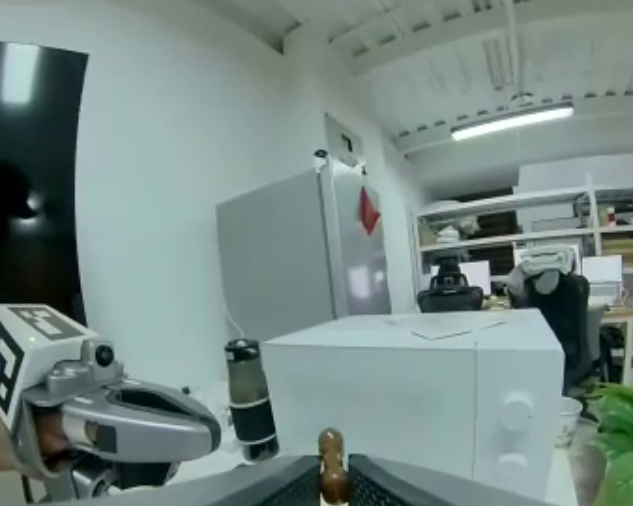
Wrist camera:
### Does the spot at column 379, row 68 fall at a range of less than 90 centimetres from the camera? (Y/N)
N

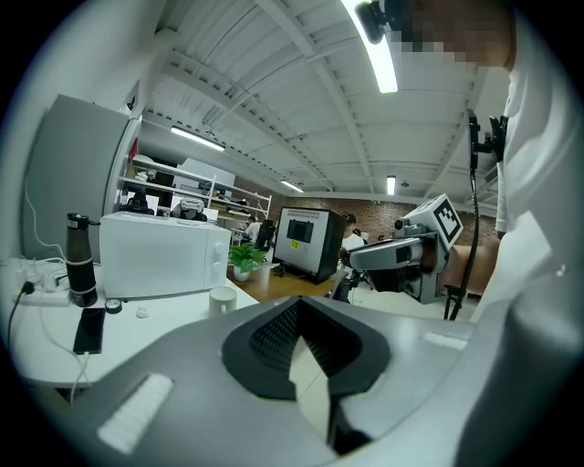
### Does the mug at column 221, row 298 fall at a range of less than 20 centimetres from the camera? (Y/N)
N

